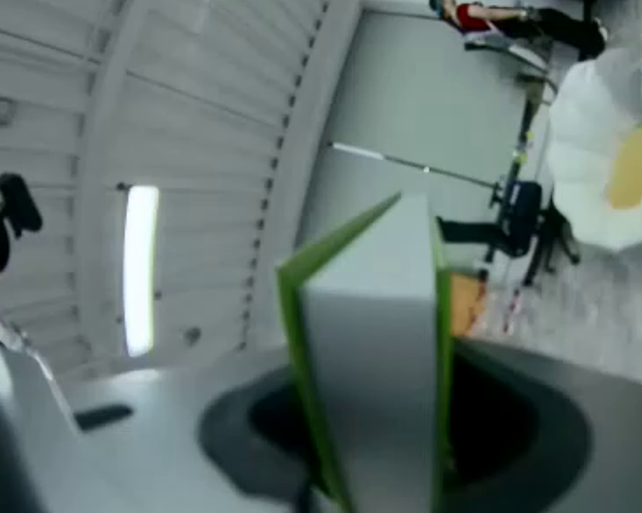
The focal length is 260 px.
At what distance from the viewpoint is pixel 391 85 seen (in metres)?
2.191

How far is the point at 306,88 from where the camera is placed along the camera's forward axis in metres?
2.388

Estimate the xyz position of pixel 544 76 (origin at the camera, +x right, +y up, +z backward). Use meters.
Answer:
(1.804, 1.486, -1.345)

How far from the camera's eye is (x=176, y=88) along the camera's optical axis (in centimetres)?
149.6

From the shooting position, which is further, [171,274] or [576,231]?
[171,274]

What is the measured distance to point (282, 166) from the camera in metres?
2.657

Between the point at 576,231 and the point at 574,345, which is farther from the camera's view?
the point at 574,345

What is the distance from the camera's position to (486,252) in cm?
199.8

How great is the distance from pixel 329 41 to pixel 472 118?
1670mm

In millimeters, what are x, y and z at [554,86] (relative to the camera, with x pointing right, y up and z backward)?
(1824, 1338, -1282)

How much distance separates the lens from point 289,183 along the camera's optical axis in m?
2.667

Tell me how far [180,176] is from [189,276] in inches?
33.54

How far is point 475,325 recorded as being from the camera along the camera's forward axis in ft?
6.116

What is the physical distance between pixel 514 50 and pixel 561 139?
1.097 m

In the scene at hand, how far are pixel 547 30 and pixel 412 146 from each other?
1534 mm

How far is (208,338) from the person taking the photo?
2755 millimetres

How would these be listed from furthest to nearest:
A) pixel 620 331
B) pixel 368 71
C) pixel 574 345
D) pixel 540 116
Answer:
pixel 368 71 > pixel 540 116 > pixel 574 345 > pixel 620 331

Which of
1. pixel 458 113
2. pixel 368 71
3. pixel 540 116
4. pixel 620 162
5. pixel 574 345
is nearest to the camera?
pixel 620 162

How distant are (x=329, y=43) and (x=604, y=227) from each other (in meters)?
2.816

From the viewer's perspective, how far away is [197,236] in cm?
220.9

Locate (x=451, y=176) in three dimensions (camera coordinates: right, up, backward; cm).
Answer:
(114.8, 70.5, -207.5)

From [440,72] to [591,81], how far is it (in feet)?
6.033

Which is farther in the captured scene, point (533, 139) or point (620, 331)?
point (533, 139)
